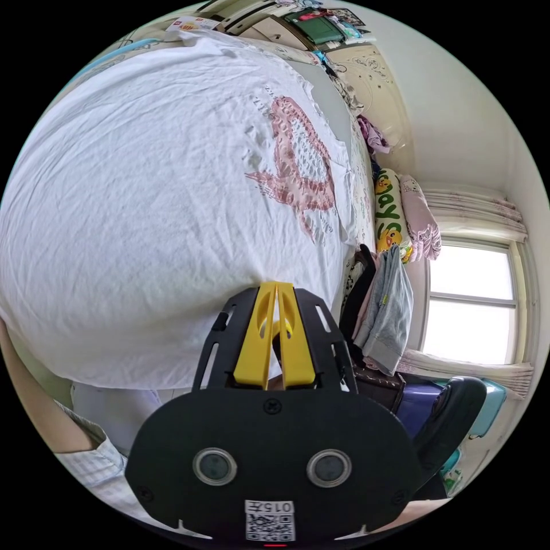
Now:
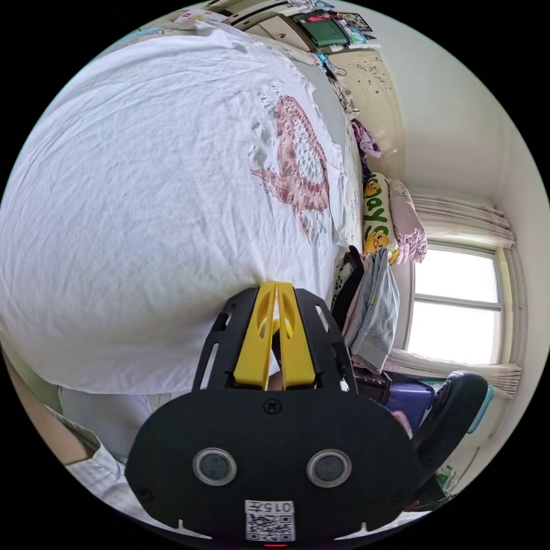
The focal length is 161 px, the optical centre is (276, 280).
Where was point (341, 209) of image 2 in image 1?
[349, 207]
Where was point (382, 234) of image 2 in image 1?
[395, 231]
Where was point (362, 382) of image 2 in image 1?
[375, 385]
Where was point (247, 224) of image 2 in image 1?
[243, 227]
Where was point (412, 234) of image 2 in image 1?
[425, 230]
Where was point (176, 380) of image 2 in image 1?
[177, 377]
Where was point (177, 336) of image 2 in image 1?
[175, 335]
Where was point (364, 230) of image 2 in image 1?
[376, 228]
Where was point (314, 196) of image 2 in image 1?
[317, 195]
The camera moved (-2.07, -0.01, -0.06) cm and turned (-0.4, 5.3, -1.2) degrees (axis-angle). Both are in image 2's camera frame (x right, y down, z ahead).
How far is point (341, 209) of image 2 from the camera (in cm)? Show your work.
In image 1: (349, 207)
Lens distortion: too large to triangulate
Depth ≈ 51.8 cm
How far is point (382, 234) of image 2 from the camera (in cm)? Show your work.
In image 1: (395, 231)
Lens distortion: too large to triangulate
Depth ≈ 130.3 cm
